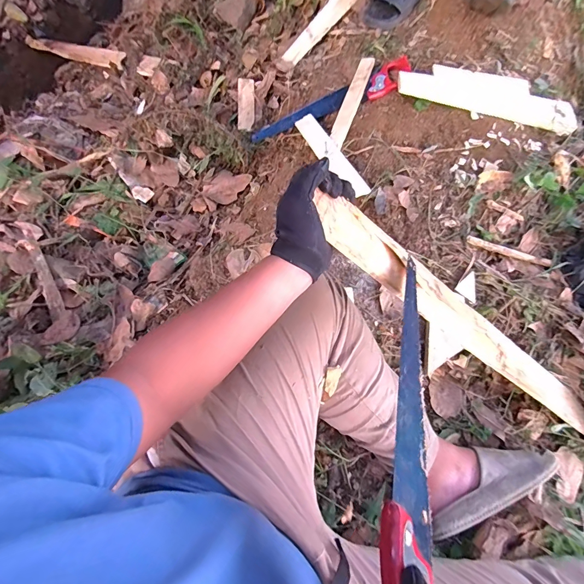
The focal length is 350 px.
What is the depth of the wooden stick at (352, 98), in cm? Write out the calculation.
Edges: (371, 57), (334, 144)
Real size ≈ 24.2 cm
Size in pixels = sqrt((371 - 334)^2 + (144 - 57)^2) = 95 px
Depth = focal length * real size / size in pixels = 350 * 24.2 / 95 = 89.2 cm
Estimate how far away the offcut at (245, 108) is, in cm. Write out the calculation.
Edges: (246, 78), (245, 130)
Real size ≈ 16.4 cm
Size in pixels = sqrt((246 - 245)^2 + (130 - 78)^2) = 52 px
Depth = focal length * real size / size in pixels = 350 * 16.4 / 52 = 110.4 cm
